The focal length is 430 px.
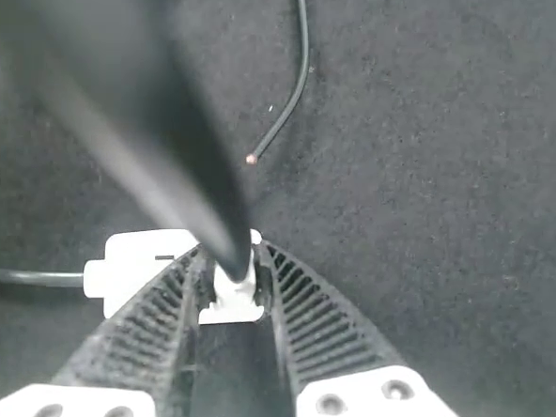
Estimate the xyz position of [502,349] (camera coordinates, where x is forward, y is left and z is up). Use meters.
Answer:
(0.165, -0.085, -0.053)

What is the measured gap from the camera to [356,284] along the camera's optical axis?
162mm

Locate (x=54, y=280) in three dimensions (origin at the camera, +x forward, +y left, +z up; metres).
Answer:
(0.147, 0.077, -0.025)

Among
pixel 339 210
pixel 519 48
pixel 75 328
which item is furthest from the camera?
pixel 519 48

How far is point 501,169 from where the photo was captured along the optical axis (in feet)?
0.590

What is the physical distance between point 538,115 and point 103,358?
0.193m

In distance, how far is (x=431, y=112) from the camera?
0.180 m

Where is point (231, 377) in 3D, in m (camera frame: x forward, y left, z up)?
(0.149, 0.016, -0.058)

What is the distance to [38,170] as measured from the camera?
15.3 centimetres

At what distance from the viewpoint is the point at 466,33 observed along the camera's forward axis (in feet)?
0.625

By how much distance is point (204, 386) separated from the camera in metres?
0.148

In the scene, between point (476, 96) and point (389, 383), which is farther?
point (476, 96)

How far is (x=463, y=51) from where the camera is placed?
0.189m

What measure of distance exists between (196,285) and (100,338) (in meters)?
0.026

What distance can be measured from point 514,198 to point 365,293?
0.075 metres

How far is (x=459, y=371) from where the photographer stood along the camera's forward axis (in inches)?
6.35

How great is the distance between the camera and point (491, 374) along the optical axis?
163mm

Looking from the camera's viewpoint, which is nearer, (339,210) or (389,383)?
(389,383)

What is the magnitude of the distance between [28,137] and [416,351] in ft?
0.535

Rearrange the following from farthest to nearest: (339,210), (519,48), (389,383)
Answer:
(519,48) → (339,210) → (389,383)

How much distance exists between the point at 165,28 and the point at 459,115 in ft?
0.417

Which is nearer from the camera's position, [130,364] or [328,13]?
[130,364]

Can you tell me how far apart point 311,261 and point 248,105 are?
0.217ft
